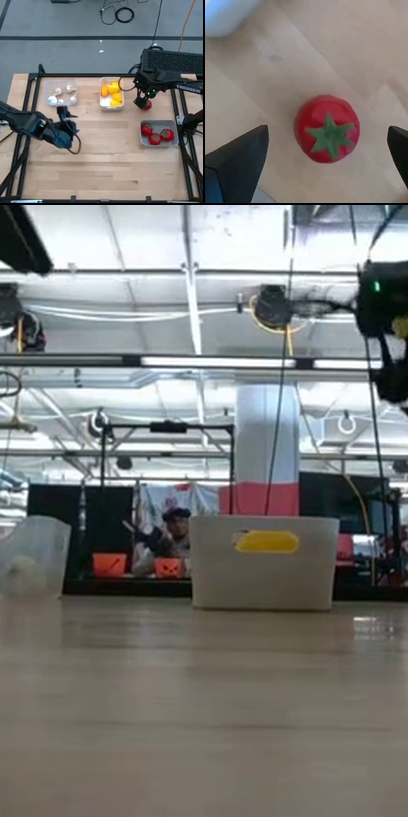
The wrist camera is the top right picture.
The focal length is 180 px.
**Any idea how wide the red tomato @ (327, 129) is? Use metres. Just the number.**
0.062

